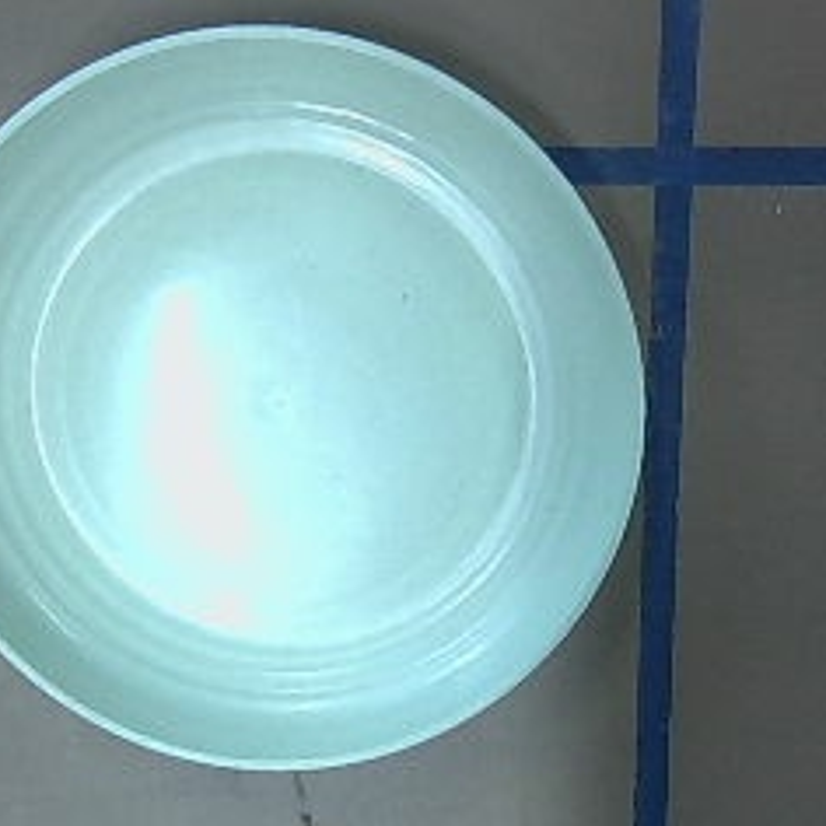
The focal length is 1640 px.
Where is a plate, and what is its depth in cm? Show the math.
Position in the image: (267, 383)
Edge pixels: (267, 29), (267, 768)
Size in pixels = 768 - 29 = 739 px
Real size: about 19.7 cm
Depth = focal length * real size / size in pixels = 1640 * 19.7 / 739 = 43.7 cm
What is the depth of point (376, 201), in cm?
43.5
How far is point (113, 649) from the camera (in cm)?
45.8
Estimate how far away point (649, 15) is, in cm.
42.9
